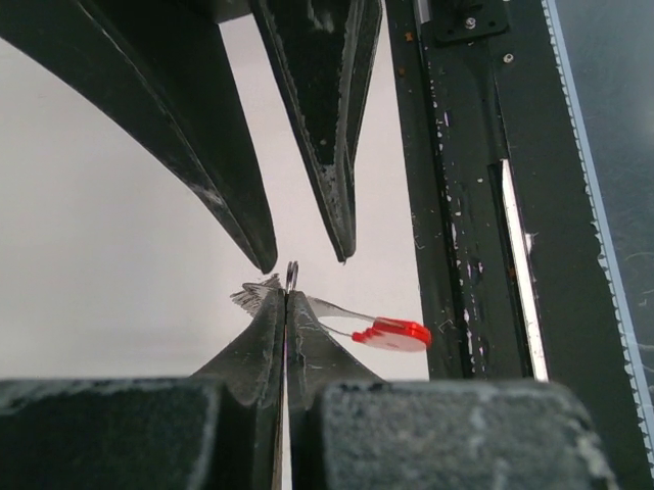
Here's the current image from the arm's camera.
Which one is more in the foreground, the point at column 85, row 138 or the point at column 473, row 178? point at column 473, row 178
What's the length of the vector from the point at column 430, row 186 to the point at column 560, row 200? (in cm) A rough figure will do. 11
Estimate the camera's range to the point at column 314, row 113. (in cm) A rough figure will do. 9
How far is the point at column 198, row 183 from me, looking through this camera? (in cm) A rough figure will do. 11
Checking: how far is the point at column 427, row 131 from my camera right now? (in cm) A rough figure will do. 46
